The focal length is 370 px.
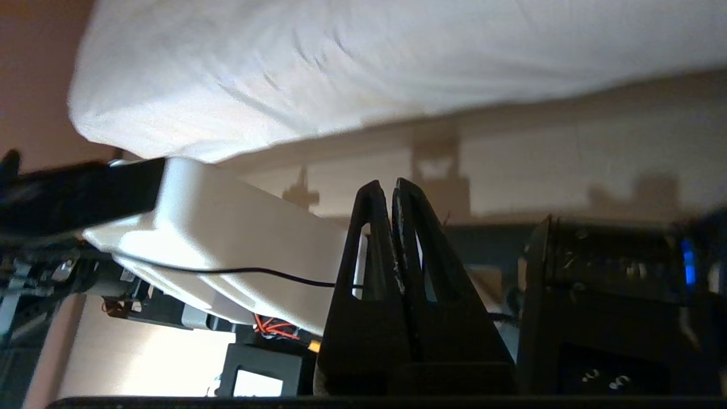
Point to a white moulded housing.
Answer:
(227, 239)

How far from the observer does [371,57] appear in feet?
2.127

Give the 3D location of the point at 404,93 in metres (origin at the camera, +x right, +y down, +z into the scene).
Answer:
(0.082, -0.220, 0.714)

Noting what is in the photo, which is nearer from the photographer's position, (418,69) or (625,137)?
(418,69)

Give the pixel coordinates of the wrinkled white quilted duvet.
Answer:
(341,68)

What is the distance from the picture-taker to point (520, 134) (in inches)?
38.80

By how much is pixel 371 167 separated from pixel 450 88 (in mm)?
546

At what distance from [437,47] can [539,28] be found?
155mm

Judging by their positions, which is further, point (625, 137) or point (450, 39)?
point (625, 137)

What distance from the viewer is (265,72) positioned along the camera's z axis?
733 mm

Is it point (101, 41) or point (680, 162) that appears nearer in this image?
point (680, 162)

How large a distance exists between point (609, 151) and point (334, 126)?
68.0 cm

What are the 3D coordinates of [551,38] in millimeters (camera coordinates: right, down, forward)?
(290, -256, 552)

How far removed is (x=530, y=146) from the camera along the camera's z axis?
38.14 inches

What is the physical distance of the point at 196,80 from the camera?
0.811 meters

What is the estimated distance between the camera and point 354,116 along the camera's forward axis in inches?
32.26

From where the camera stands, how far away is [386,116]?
80.0cm

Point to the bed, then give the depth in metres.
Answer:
(492, 57), 0.599 metres

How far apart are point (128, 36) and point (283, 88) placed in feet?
1.919

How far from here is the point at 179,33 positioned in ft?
2.877
